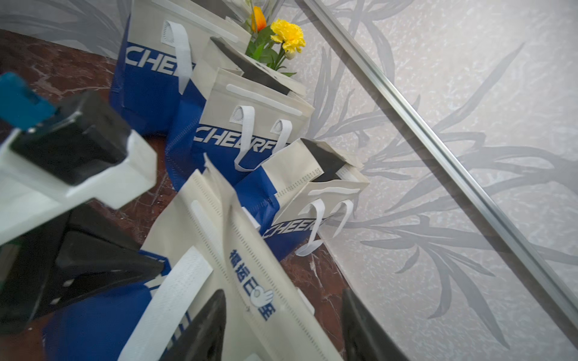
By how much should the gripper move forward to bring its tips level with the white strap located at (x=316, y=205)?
Approximately 7.3 in.
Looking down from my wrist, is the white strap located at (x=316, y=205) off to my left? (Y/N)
N
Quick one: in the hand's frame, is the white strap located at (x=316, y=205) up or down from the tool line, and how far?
2.7 in down.
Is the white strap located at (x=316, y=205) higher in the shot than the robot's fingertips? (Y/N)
Y.
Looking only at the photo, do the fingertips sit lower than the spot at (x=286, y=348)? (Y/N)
N.
